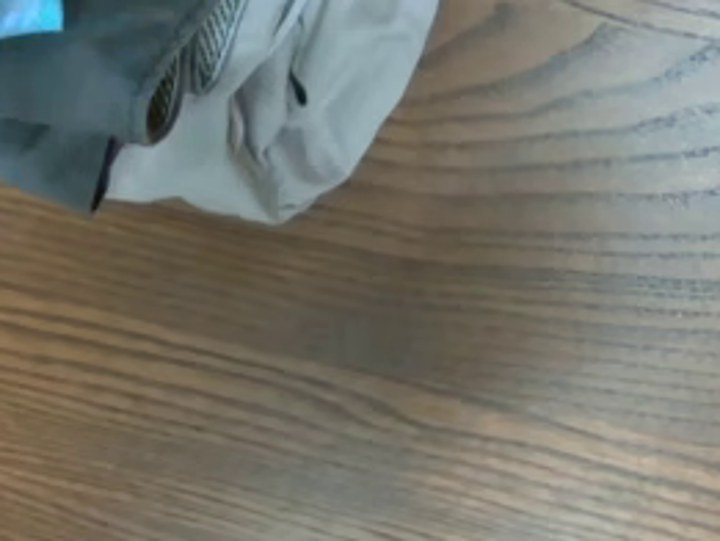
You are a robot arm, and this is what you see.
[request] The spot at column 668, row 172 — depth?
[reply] 270 millimeters
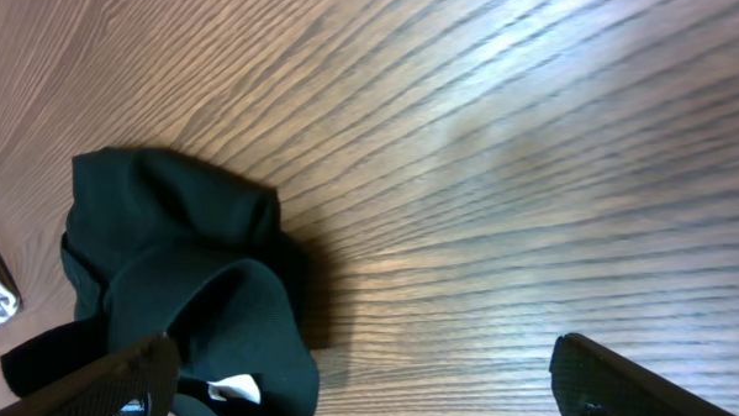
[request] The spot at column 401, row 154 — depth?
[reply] 192 millimeters
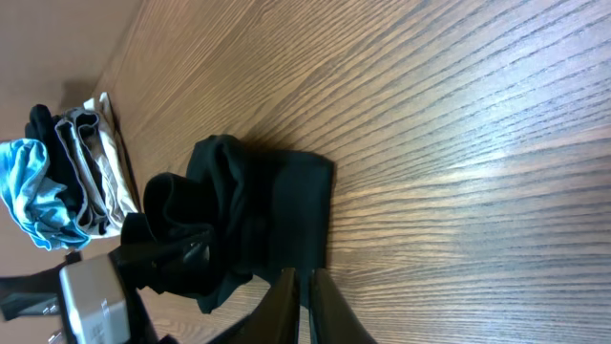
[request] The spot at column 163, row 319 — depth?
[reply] 664 millimeters
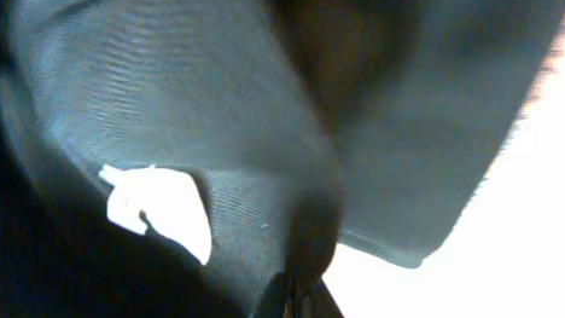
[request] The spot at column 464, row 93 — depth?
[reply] 130 millimeters
